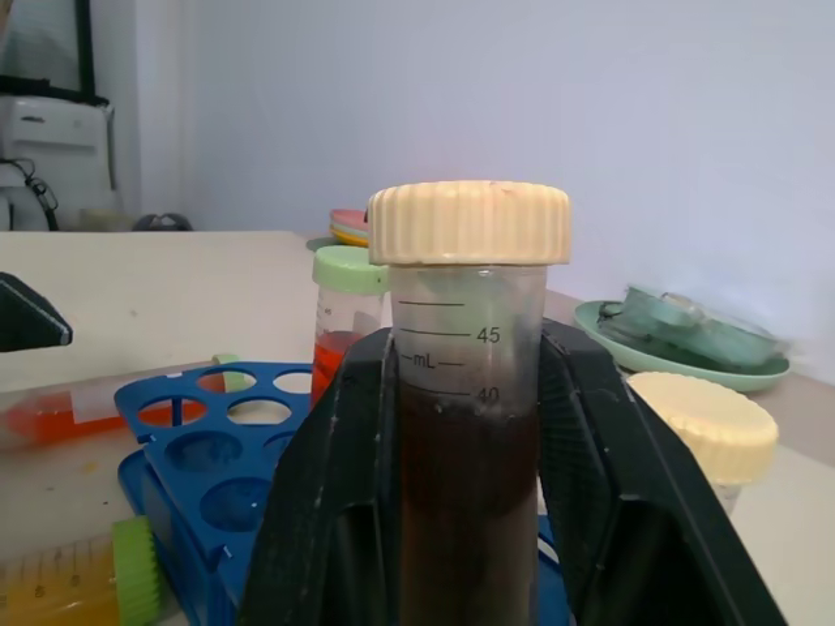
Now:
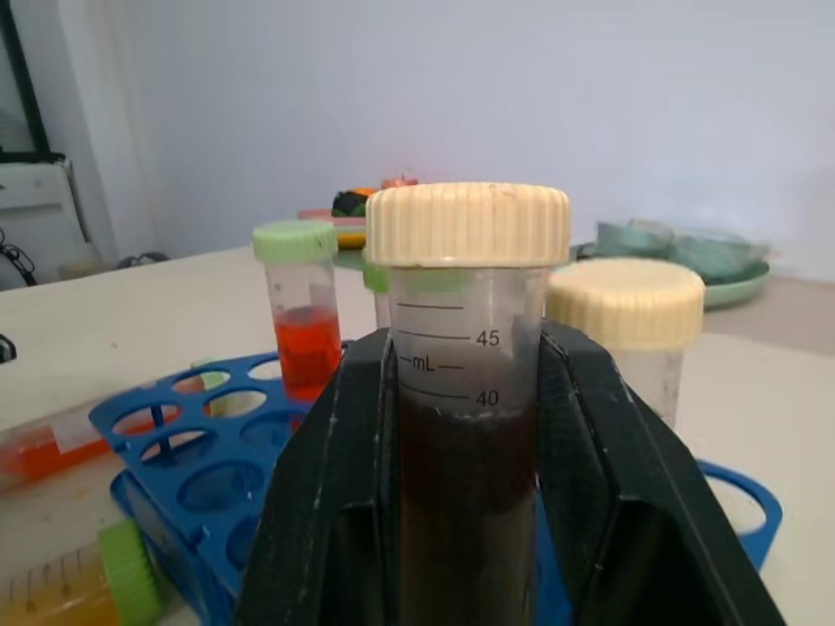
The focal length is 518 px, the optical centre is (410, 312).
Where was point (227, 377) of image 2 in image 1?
[253, 382]
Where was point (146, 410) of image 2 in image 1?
[169, 401]
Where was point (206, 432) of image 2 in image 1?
[230, 439]
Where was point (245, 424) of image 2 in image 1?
[269, 439]
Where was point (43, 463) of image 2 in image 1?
[55, 430]
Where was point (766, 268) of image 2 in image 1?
[786, 364]
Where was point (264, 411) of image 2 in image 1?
[288, 428]
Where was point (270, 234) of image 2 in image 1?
[333, 260]
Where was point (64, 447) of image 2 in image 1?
[79, 418]
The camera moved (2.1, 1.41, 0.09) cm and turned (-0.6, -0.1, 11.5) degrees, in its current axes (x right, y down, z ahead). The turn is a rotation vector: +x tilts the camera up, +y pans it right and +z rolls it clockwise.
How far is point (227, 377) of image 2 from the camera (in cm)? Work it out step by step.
Same point in image 1: (253, 382)
Lens distortion: small
Corrected for the turn = (253, 382) rotated by (0.6, 0.1, -11.5) degrees = (271, 406)
Disparity in x = 271 - 227 = 44 px
Pixels from centre = 271 - 410 = -139 px
Depth = (focal length · move right - pixels from centre · move ahead) / disparity = (518 · 2.1 - (-139) · 0.09) / 44 = (1087.8 - (-12.51)) / 44 = 1100.31 / 44 = 25.0 cm
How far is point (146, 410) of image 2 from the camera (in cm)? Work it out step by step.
Same point in image 1: (169, 401)
Lens distortion: small
Corrected for the turn = (169, 401) rotated by (0.6, 0.1, -11.5) degrees = (193, 441)
Disparity in x = 193 - 146 = 47 px
Pixels from centre = 193 - 410 = -217 px
Depth = (focal length · move right - pixels from centre · move ahead) / disparity = (518 · 2.1 - (-217) · 0.09) / 47 = (1087.8 - (-19.53)) / 47 = 1107.33 / 47 = 23.6 cm
